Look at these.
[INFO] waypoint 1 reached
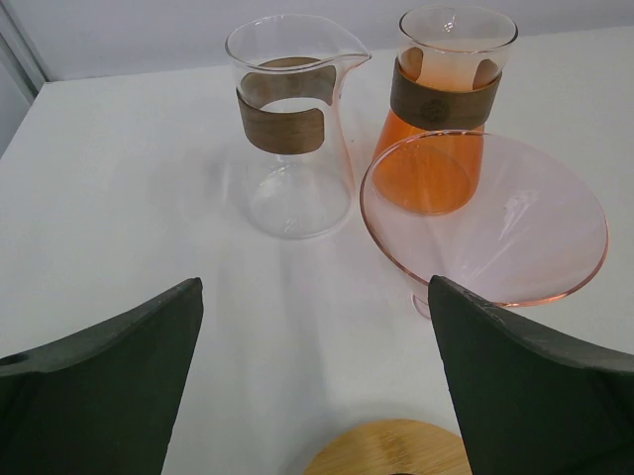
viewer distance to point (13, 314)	262 millimetres
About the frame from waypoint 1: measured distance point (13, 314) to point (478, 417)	298 millimetres
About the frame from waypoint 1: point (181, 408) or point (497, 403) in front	point (497, 403)
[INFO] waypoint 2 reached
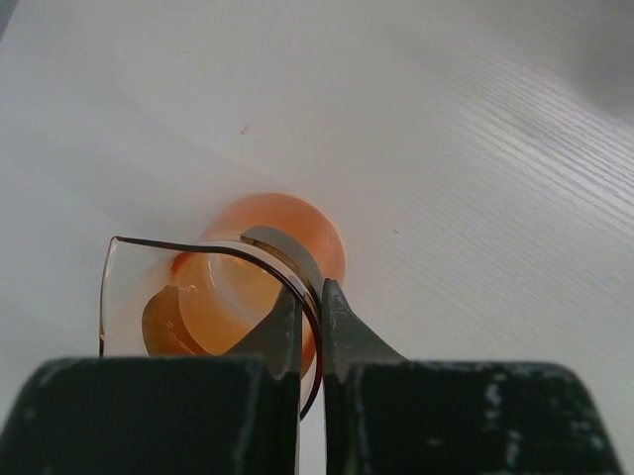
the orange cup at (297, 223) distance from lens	237 millimetres
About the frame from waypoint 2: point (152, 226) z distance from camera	254 millimetres
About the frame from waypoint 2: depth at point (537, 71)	213 millimetres
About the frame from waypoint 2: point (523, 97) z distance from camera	216 millimetres
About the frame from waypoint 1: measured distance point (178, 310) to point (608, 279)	286 millimetres
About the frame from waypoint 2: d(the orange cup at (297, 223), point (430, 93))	108 millimetres
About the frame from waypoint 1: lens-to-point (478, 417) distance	105 millimetres
